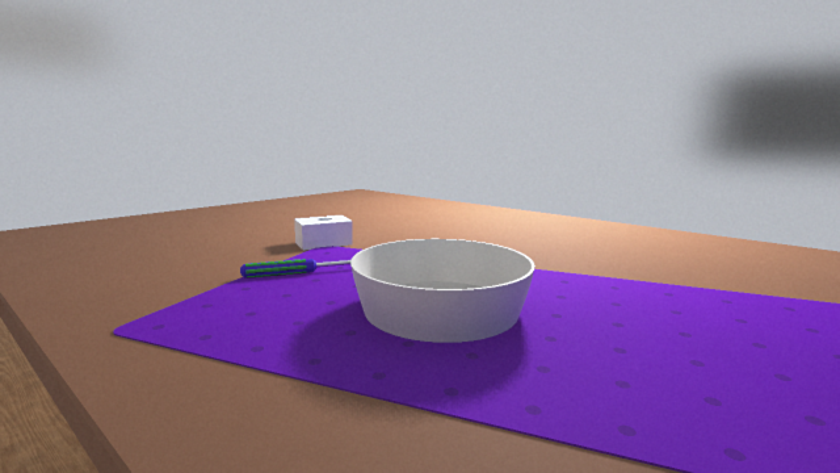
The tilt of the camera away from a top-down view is 77 degrees.
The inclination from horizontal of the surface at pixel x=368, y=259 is 79 degrees.
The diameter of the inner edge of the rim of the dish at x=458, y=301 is 0.136 m.
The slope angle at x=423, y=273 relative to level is 74 degrees.
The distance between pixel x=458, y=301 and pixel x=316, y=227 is 0.295 m.
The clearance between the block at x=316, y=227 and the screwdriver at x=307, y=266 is 0.088 m.
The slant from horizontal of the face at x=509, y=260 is 79 degrees.
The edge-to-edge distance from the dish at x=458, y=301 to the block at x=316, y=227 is 0.161 m.
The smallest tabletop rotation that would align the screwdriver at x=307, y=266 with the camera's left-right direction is 19 degrees.
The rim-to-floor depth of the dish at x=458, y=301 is 0.038 m.
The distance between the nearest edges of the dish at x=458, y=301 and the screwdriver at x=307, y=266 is 0.058 m.
